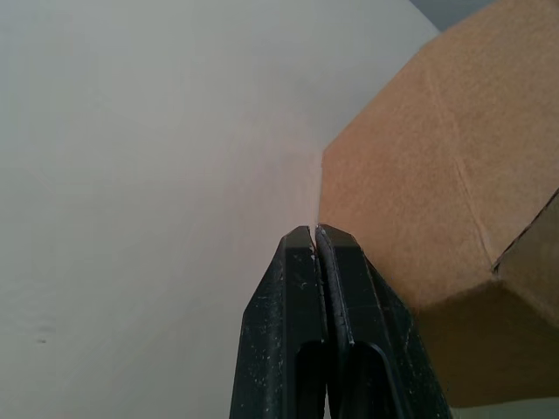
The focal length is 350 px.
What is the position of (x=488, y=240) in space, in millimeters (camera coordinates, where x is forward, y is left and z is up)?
(66, -41, -6)

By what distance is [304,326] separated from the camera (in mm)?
61

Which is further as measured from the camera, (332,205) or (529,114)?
(332,205)

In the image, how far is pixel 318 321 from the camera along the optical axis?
0.203 ft

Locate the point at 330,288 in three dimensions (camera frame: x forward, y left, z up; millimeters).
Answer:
(68, -10, -16)

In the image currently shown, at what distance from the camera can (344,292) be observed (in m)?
0.065

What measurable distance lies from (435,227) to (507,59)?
5.2 cm

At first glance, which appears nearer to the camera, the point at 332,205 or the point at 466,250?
the point at 466,250

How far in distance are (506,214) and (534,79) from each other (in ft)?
0.129

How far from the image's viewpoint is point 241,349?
0.198 feet

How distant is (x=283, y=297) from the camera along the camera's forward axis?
0.217 ft

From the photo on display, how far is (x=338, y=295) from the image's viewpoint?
0.214 feet

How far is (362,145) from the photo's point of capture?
4.94 inches

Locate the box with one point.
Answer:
(418, 201)

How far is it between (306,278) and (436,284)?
0.094ft

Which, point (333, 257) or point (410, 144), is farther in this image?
point (410, 144)

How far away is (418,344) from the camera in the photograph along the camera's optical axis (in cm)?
5.9
